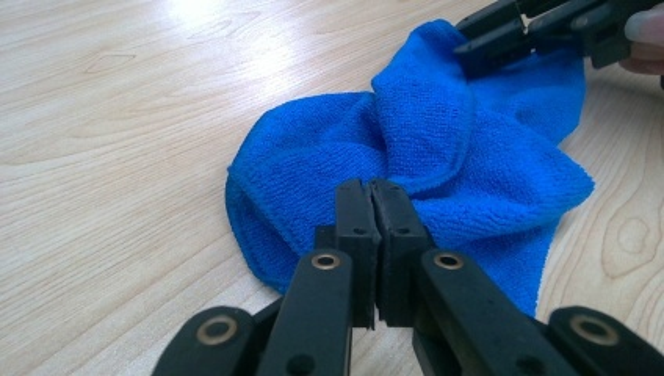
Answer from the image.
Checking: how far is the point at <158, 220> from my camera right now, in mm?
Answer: 154 mm
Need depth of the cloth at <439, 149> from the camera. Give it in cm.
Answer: 14.2 cm
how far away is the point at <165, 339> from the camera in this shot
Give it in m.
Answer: 0.126 m
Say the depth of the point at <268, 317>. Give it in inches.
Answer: 2.6 in
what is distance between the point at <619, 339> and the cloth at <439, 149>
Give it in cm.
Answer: 9.8 cm
